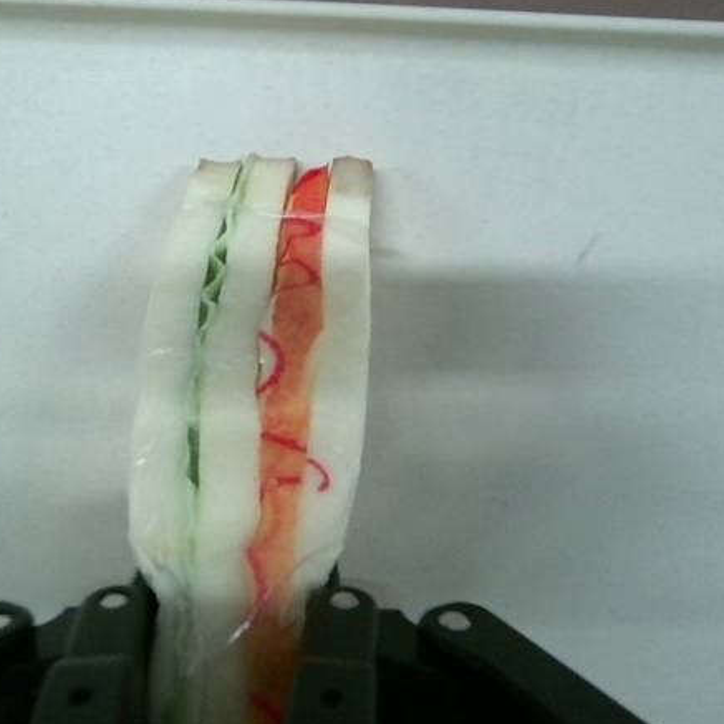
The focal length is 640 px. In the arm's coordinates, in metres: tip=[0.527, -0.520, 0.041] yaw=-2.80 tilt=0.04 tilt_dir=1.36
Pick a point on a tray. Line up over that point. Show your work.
Tray: pixel (625, 153)
Where the gripper would land: (250, 549)
Error right in the image ~ 0.104 m
Error up in the image ~ 0.099 m
Image right, in the arm's axes = (cos(yaw), sin(yaw)) = (cos(-2.80), sin(-2.80)) = (-0.942, -0.335)
Image up, in the arm's axes = (-sin(yaw), cos(yaw)) = (0.335, -0.942)
Move = error right * image right + error up * image up = 0.104 * (-0.942, -0.335) + 0.099 * (0.335, -0.942) = (-0.065, -0.128) m
New position = tip + move = (0.527, -0.520) + (-0.065, -0.128) = (0.462, -0.648) m
Length of the move = sqrt((-0.065)**2 + (-0.128)**2) = 0.144 m
Lined up to begin with (within 0.02 m)? 0.144 >= 0.02, so no
